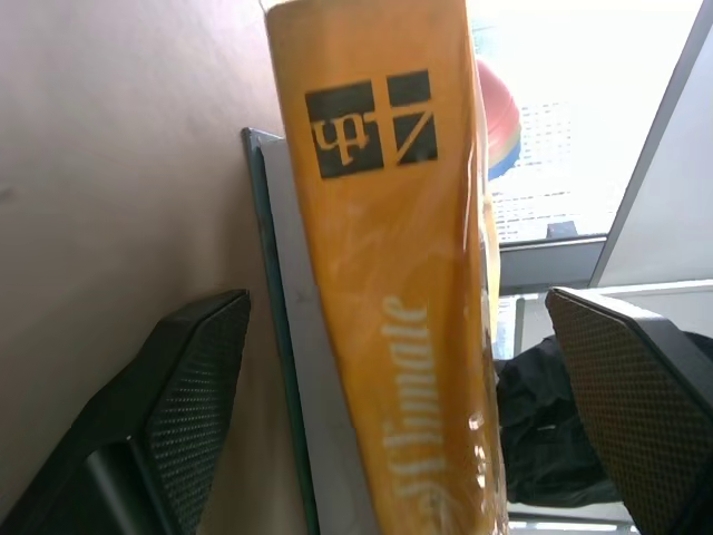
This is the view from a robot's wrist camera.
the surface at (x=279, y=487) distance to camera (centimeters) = 10.5
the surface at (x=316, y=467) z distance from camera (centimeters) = 12.0
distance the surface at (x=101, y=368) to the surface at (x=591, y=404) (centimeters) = 8.6
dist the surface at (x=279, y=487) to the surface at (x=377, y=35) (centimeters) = 9.9
